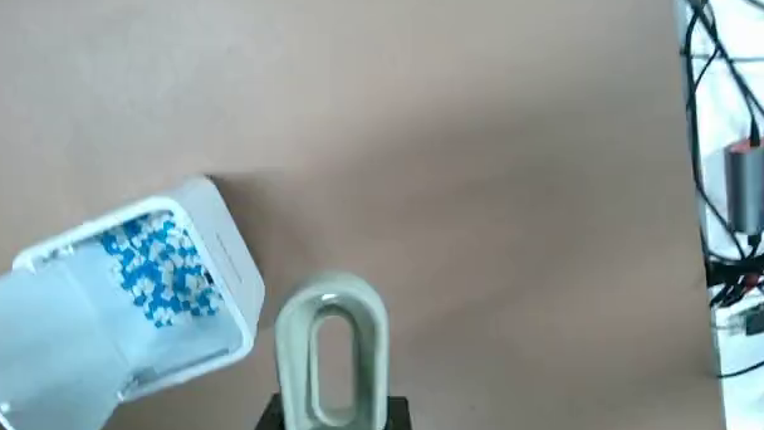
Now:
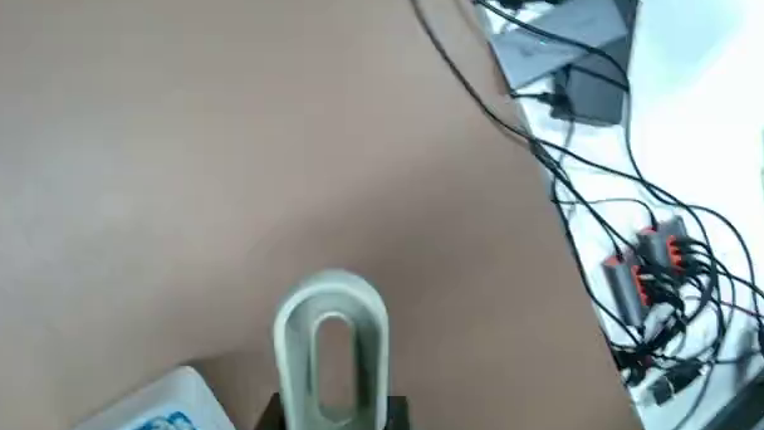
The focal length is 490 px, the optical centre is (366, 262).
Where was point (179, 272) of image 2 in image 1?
[206, 71]
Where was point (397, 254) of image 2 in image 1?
[460, 90]
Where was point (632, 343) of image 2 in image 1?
[736, 256]
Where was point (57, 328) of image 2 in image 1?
[80, 114]
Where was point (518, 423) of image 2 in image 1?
[565, 316]
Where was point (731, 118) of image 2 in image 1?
out of view
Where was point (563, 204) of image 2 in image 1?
[696, 58]
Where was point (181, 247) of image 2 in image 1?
[210, 41]
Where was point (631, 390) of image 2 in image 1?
[718, 311]
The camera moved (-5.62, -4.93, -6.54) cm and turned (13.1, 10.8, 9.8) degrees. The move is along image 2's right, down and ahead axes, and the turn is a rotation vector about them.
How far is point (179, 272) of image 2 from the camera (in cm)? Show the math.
In image 1: (206, 71)
Lens distortion: small
Corrected for the turn = (206, 71) rotated by (-13.1, -10.8, -9.8) degrees = (86, 219)
Disparity in x = 86 − 179 = -93 px
Pixels from centre = 86 − 366 = -280 px
Depth = (focal length × move right − pixels from centre × move ahead) ÷ disparity = (490 × (-5.62) − (-280) × (-6.54)) ÷ (-93) = (-2753.8 − 1831.2) ÷ (-93) = -4585 ÷ (-93) = 49.3 cm
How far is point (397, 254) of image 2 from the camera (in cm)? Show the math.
In image 1: (460, 90)
Lens distortion: small
Corrected for the turn = (460, 90) rotated by (-13.1, -10.8, -9.8) degrees = (345, 205)
Disparity in x = 345 − 397 = -52 px
Pixels from centre = 345 − 366 = -21 px
Depth = (focal length × move right − pixels from centre × move ahead) ÷ disparity = (490 × (-5.62) − (-21) × (-6.54)) ÷ (-52) = (-2753.8 − 137.34) ÷ (-52) = -2891.14 ÷ (-52) = 55.6 cm
